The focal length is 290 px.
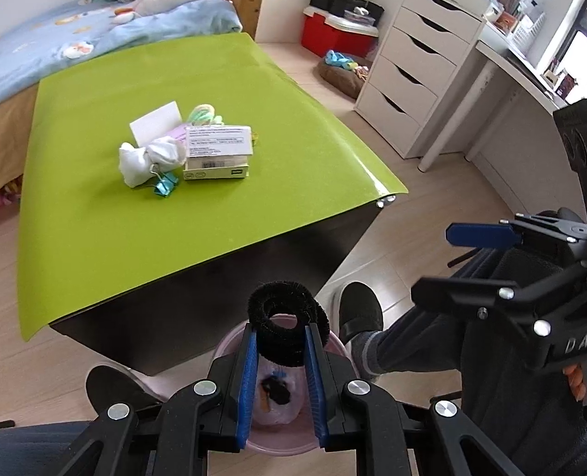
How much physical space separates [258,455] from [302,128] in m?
0.584

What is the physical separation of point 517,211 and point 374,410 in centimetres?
161.3

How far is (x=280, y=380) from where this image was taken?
1.693 feet

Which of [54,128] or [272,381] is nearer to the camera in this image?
[54,128]

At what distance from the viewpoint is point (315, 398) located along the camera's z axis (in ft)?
0.245

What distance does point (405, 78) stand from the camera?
920mm

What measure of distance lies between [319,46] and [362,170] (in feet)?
5.367

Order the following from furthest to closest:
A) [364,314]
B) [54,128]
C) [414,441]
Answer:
[364,314] > [54,128] > [414,441]

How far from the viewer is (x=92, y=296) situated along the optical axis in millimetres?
190

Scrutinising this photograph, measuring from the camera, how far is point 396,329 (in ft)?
1.294

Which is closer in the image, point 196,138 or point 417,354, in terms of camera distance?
point 196,138

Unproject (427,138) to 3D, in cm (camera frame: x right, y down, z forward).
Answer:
(54.3, -41.4, 101.9)

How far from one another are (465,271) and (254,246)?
239 mm

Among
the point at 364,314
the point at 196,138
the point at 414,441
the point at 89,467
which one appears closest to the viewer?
the point at 89,467

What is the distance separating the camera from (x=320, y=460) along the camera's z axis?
1.490 feet

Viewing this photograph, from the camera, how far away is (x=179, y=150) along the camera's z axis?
0.832ft

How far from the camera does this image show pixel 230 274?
0.280 m

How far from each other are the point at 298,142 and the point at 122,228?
0.234 metres

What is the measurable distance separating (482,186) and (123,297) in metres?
1.521

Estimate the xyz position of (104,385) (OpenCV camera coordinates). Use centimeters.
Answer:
(-35.2, 26.6, 39.0)

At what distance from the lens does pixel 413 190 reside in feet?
3.250

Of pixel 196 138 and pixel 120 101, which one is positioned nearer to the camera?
pixel 196 138

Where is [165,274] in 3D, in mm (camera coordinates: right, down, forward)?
(-106, 29, 218)
